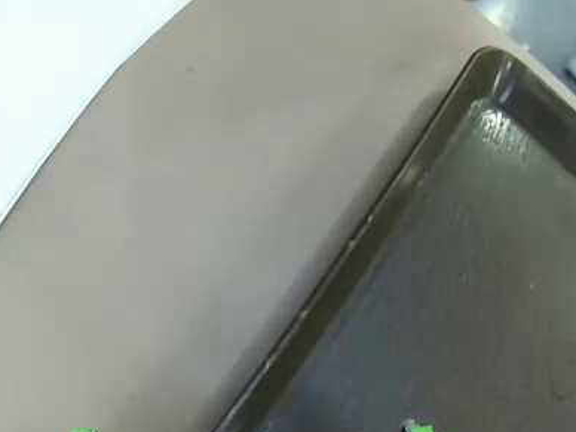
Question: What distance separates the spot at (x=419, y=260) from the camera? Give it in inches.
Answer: 10.8 in

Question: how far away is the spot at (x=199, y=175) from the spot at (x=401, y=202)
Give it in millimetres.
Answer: 103 mm

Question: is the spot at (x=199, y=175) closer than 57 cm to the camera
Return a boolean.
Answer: True

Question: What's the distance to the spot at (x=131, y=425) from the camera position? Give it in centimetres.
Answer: 22.3 cm

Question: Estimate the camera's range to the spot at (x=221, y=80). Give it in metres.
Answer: 0.285 m

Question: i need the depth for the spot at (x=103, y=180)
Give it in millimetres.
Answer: 254 mm

